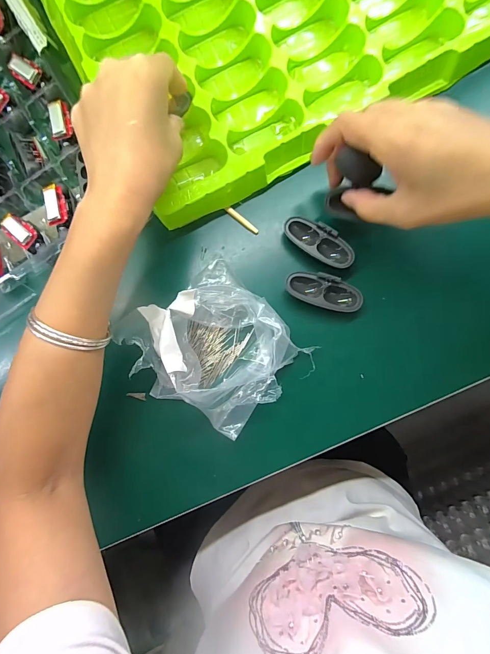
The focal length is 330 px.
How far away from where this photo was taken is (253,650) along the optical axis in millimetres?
203

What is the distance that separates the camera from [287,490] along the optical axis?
415mm

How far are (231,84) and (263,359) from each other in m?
0.263

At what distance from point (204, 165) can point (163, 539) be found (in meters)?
0.987

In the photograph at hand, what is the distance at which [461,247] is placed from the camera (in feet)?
1.036

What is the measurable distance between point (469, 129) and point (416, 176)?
0.104 ft

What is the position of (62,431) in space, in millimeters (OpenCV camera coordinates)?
(-137, 79, 226)

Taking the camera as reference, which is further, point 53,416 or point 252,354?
point 252,354

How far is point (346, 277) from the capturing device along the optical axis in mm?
320

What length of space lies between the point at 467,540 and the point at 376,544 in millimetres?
620

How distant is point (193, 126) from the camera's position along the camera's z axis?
0.313 metres

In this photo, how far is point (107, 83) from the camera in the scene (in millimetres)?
217

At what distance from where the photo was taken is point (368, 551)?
0.866ft

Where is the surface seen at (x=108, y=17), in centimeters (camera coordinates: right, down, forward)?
(-12.7, -27.9, 30.7)

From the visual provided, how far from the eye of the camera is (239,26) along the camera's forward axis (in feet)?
1.064

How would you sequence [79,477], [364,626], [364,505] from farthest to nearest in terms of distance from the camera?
[364,505] > [79,477] > [364,626]

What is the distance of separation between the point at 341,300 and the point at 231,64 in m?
0.237

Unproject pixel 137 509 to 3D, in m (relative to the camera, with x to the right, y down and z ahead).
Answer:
(-0.101, 0.171, 0.284)

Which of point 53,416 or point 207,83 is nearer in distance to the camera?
point 53,416

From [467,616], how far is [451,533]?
0.723 m

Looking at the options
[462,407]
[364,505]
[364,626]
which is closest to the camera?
[364,626]

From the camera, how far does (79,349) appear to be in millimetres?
226

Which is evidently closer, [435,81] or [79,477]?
[79,477]
